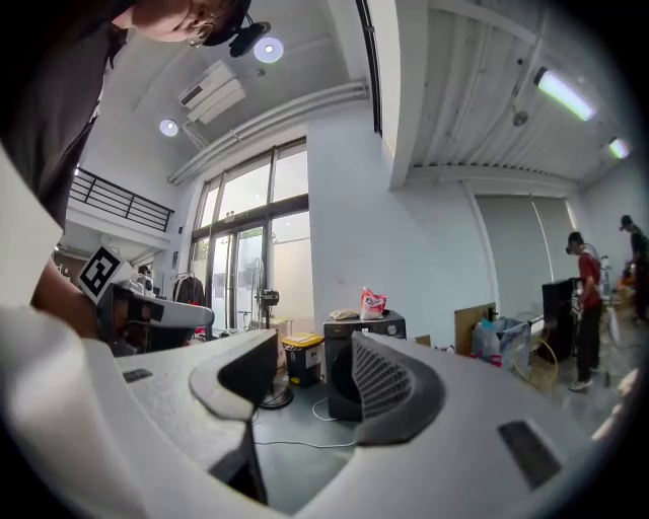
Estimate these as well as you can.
Input: Please tell me the depth of the washing machine at pixel column 339, row 367 as seen from the camera. Use m.
Output: 1.00
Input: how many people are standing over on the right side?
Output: two
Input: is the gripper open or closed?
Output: it's open
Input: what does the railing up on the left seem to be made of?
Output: dark metal
Input: Of pixel column 403, row 152 and pixel column 404, row 293, which has the smaller depth?
Output: pixel column 403, row 152
Input: Can you estimate how far the washing machine at pixel column 339, row 367 is from pixel column 319, row 241 in m?
Output: 1.49
